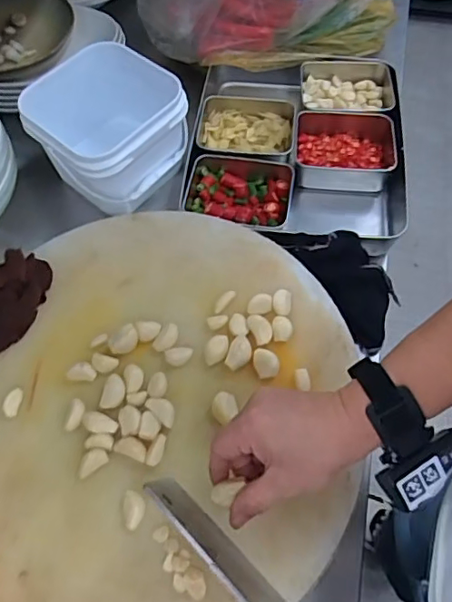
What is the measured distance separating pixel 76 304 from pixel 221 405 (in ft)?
0.63

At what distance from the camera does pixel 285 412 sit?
16.43 inches

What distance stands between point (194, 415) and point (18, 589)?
0.624 ft

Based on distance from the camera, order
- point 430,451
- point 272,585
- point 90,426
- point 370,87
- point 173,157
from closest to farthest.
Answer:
point 430,451, point 272,585, point 90,426, point 173,157, point 370,87

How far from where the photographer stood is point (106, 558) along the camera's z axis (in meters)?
0.49

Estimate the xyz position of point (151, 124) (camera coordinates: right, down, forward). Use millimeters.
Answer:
(-94, -219, 643)

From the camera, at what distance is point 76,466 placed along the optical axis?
0.52 m

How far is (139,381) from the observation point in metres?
0.55

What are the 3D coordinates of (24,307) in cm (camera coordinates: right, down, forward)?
(-20.6, 0.4, 56.4)

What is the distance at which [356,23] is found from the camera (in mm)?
831

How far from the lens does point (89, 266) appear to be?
614mm

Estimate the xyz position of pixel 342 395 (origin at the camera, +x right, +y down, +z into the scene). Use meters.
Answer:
(0.089, 0.070, 0.431)

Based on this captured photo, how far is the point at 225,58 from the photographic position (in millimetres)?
775

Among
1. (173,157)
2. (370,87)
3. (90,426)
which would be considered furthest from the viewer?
(370,87)

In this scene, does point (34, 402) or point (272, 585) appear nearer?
point (272, 585)

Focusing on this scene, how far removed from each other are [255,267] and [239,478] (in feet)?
0.75

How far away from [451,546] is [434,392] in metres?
0.11

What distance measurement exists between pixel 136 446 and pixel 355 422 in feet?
0.68

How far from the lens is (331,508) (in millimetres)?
490

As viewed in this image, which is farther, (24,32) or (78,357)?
(24,32)

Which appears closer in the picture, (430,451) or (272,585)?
(430,451)

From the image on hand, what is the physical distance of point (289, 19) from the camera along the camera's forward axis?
754mm

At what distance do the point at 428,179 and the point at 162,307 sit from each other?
1.54 meters
